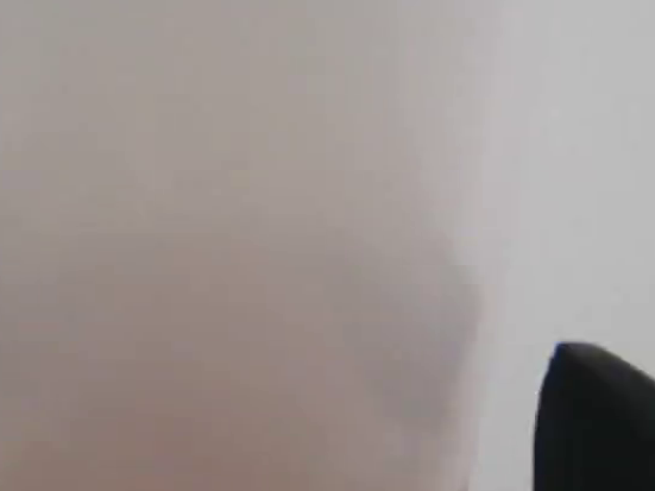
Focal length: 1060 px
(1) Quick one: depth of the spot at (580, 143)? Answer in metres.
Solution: ~0.310 metres
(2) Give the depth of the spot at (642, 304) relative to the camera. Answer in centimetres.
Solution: ~25.7 centimetres
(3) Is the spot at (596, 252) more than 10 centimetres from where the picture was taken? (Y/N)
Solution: Y
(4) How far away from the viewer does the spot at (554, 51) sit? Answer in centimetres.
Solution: ~35.1 centimetres
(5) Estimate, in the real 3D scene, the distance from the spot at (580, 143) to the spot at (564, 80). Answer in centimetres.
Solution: ~3.6 centimetres
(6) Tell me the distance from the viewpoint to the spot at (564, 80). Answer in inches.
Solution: ~13.3 inches
